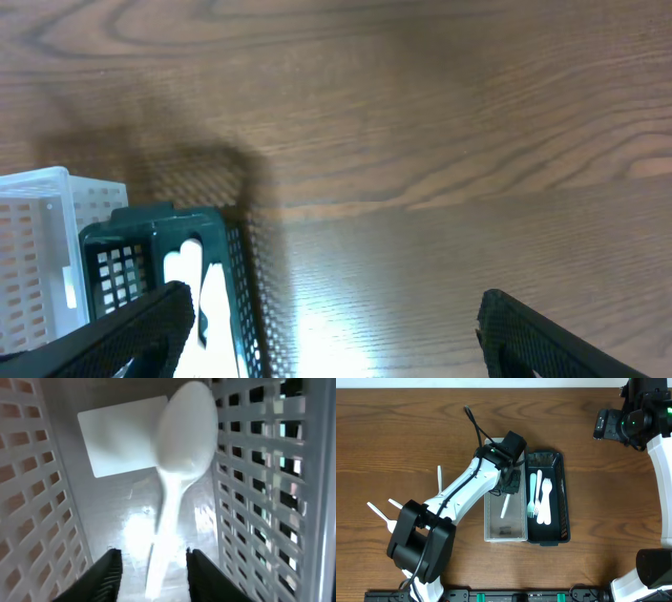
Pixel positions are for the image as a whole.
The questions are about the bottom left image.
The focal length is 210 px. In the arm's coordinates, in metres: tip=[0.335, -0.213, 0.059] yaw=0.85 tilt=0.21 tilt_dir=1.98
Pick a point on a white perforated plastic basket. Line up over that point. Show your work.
White perforated plastic basket: at (2, 498)
Going straight down, the gripper lands at: (142, 507)
Gap right in the image ≈ -0.063 m
Gap up in the image ≈ 0.029 m
Image right, in the arm's axes = (cos(yaw), sin(yaw)) = (cos(0.85), sin(0.85)) = (0.660, 0.751)
Image up, in the arm's axes = (-sin(yaw), cos(yaw)) = (-0.751, 0.660)
Move = gap right × image right + gap up × image up = -0.063 × (0.660, 0.751) + 0.029 × (-0.751, 0.660) = (-0.063, -0.028) m
New position = tip + move = (0.335, -0.213) + (-0.063, -0.028) = (0.272, -0.241) m
Length of the move = √((-0.063)² + (-0.028)²) = 0.069 m
Already lined up (within 0.02 m)? 0.069 ≥ 0.02, so no
